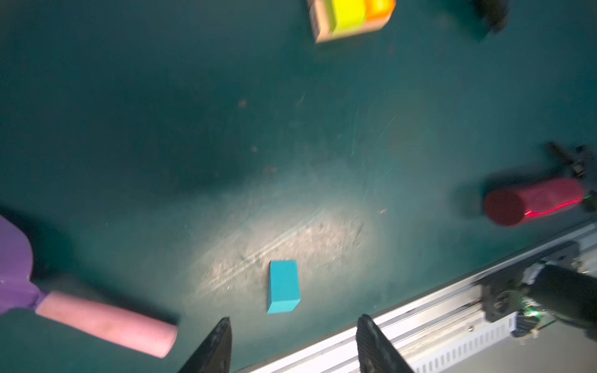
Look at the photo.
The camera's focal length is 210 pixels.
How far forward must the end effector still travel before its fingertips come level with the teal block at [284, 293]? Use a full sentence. Measured along the approach axis, the fingertips are short of the teal block at [284, 293] by 8.9 centimeters.
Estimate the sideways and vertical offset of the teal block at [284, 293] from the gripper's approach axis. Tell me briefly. The gripper should go 0.7 centimeters left and 7.8 centimeters down.
